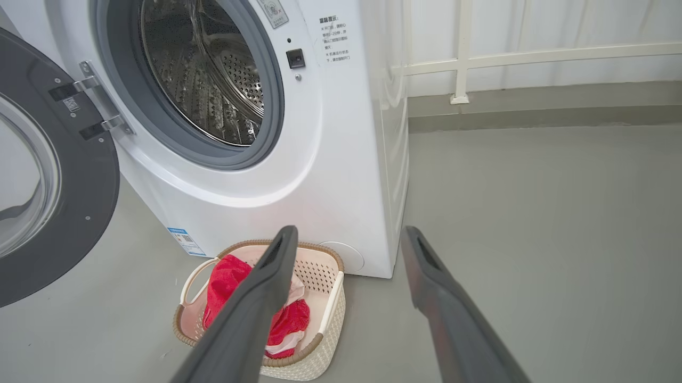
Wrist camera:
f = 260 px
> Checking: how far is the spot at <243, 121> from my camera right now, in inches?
~31.4 in
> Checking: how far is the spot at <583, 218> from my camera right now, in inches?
~24.5 in
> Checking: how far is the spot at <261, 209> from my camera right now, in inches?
~21.8 in
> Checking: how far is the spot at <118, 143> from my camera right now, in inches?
~21.6 in
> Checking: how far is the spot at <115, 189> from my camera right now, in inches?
~20.9 in
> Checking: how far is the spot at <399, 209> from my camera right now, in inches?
~25.6 in
